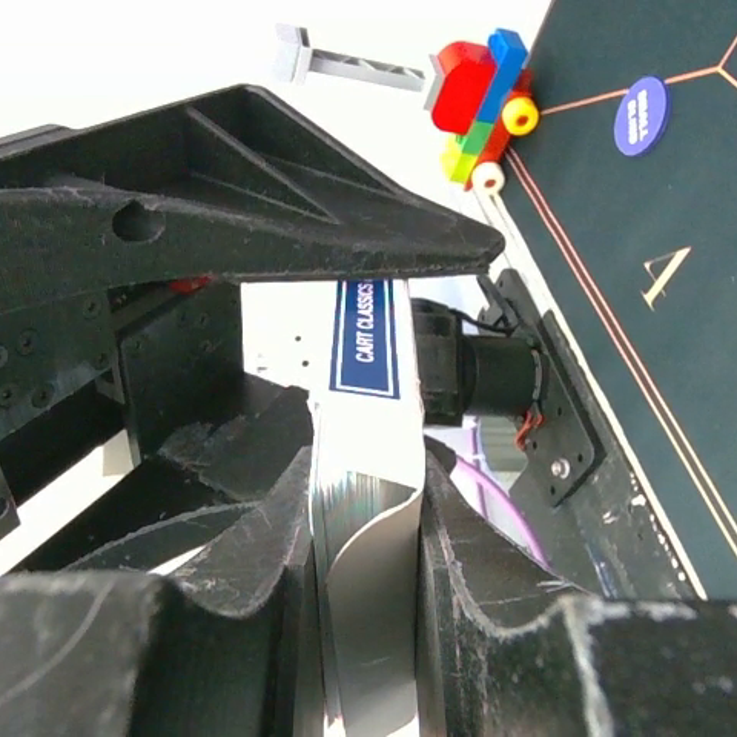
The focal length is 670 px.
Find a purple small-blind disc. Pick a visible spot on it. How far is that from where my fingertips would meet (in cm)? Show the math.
Where the fingertips would meet: at (369, 495), depth ≈ 14.8 cm
Purple small-blind disc: at (644, 108), depth ≈ 42.0 cm
Ahead = object depth − fingertip depth = 42.0 − 14.8 = 27.2 cm
Right of the fingertips ≈ 17.1 cm
Down from the fingertips ≈ -19.7 cm
Total distance = √(ahead² + right² + down²) = √(27.2² + 17.1² + (-19.7)²) = 37.7 cm
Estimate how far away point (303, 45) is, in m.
0.484
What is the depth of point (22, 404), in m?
0.149
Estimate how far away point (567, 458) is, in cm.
47.0
